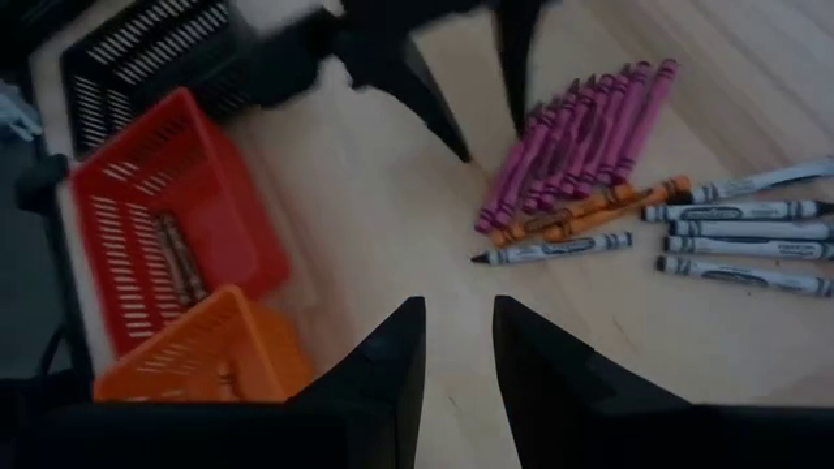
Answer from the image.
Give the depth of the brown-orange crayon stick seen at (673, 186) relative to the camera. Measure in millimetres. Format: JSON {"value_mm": 235}
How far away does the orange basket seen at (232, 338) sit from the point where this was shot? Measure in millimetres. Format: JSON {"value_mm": 280}
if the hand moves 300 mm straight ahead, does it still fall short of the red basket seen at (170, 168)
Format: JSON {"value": false}
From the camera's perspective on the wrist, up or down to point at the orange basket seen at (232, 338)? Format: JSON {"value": "down"}
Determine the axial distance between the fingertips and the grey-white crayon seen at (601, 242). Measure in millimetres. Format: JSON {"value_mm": 128}
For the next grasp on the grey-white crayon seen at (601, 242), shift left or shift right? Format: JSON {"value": "right"}
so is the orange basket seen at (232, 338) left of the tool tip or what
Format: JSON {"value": true}
